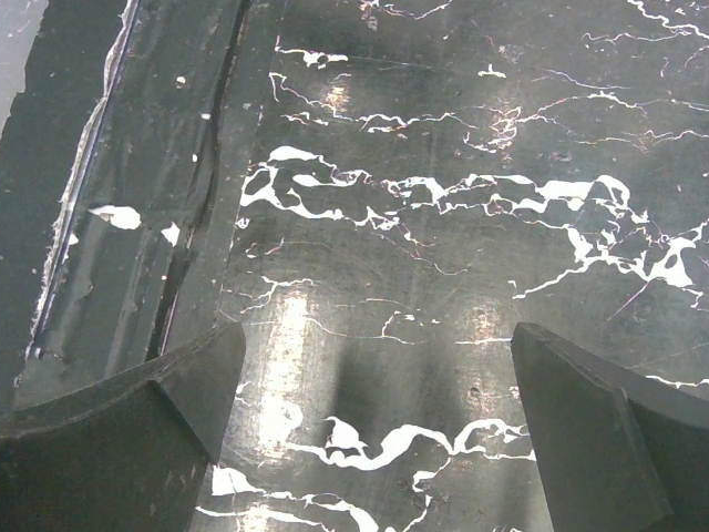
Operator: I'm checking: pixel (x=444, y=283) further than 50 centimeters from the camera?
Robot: no
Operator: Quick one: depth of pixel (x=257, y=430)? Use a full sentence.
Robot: The camera is separated from pixel (x=257, y=430) by 24.8 centimeters.
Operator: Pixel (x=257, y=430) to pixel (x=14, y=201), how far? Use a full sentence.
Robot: Taking depth into account, pixel (x=257, y=430) and pixel (x=14, y=201) are 19.3 centimeters apart.
